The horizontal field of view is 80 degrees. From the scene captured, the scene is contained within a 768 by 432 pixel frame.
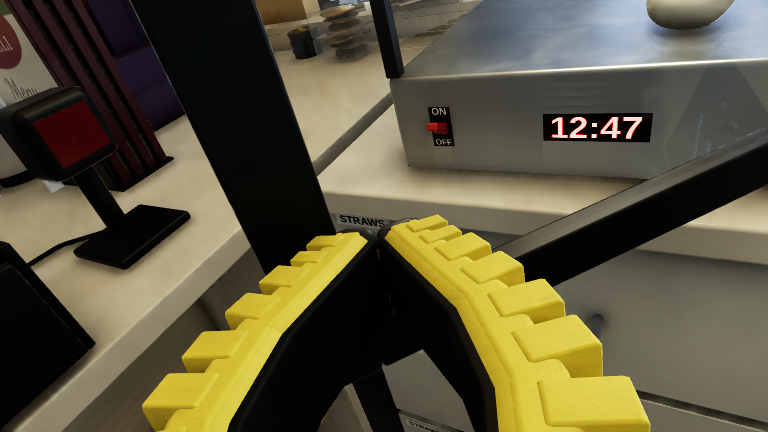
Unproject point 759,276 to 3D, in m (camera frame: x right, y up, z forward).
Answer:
(0.320, -0.052, 0.388)

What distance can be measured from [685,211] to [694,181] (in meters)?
0.01

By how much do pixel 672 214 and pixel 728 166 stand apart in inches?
1.21

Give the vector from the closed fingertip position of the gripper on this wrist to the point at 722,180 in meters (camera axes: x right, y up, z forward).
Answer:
(0.147, 0.032, 0.059)

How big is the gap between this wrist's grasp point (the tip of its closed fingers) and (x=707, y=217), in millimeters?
347

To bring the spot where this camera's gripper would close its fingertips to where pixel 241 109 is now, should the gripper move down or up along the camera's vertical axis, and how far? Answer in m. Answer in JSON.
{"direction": "up", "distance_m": 0.042}

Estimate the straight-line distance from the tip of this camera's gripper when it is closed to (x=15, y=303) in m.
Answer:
0.34

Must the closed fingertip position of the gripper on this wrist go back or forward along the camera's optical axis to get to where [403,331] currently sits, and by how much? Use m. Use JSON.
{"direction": "forward", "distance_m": 0.031}

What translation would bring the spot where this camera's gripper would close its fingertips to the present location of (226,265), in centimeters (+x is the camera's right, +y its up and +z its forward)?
(-17.6, -3.9, 36.8)

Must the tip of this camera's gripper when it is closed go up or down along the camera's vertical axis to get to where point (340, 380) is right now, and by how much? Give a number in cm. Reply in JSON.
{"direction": "down", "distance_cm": 2.5}

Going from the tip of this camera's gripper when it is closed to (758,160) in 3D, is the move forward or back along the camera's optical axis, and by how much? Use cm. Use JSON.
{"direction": "forward", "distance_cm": 6.1}

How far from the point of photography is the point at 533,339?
77 mm

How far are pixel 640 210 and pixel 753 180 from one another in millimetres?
66

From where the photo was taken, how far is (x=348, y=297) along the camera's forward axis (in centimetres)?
11.7

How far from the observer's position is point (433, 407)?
78.4cm

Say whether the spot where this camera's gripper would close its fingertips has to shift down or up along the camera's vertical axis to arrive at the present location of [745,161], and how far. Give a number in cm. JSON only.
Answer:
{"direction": "up", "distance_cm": 4.0}

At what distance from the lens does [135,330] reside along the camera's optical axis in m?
0.42

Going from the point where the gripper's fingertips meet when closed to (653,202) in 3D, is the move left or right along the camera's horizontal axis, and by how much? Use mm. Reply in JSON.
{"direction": "right", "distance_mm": 111}

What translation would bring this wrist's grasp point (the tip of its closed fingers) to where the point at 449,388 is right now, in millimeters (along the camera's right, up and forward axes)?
(103, -258, 584)

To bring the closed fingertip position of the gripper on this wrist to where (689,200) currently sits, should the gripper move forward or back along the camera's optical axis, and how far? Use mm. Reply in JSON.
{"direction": "forward", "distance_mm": 57}
